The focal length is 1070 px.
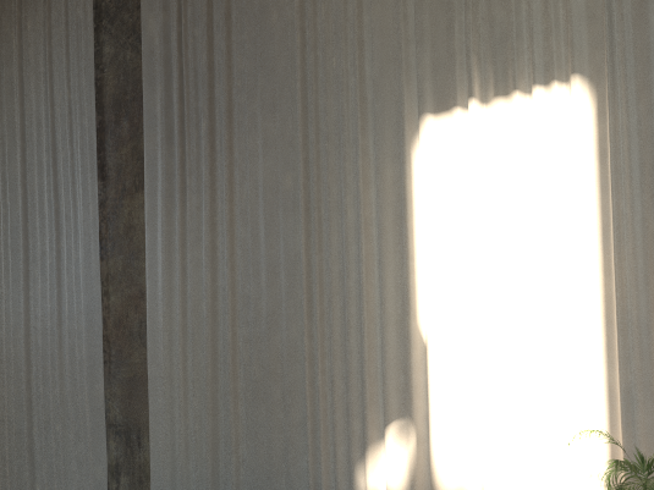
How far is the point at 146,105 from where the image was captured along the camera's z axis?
13.3m

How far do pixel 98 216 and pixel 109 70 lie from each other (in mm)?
1874

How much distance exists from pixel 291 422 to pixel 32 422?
4809 mm

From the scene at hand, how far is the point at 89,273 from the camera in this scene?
1376 cm

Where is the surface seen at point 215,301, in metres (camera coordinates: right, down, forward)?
(-1.25, 0.64, 12.15)

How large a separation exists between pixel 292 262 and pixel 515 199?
274 centimetres

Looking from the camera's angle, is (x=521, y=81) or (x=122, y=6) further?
(x=122, y=6)

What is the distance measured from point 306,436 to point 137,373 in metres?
3.03

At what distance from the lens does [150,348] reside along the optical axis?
12.8 meters

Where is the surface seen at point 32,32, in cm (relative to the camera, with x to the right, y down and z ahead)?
(-393, -279, 1506)

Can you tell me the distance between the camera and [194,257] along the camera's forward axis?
1241 centimetres

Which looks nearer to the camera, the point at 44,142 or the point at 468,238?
the point at 468,238

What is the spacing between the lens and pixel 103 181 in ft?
45.9

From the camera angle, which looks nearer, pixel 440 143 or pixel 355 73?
pixel 440 143

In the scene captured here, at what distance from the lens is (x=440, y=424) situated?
9.84 meters

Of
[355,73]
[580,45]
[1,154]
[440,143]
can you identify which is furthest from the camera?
[1,154]

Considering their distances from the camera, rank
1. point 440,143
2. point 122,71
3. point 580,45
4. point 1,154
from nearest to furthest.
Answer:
point 580,45
point 440,143
point 122,71
point 1,154

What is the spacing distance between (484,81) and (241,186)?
3.20 metres

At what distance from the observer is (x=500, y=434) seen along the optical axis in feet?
31.1

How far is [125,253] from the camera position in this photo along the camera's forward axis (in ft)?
44.5

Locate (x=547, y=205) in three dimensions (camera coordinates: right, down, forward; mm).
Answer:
(1906, -332, 9397)

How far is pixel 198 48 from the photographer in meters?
12.8

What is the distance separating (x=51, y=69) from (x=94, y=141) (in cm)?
141
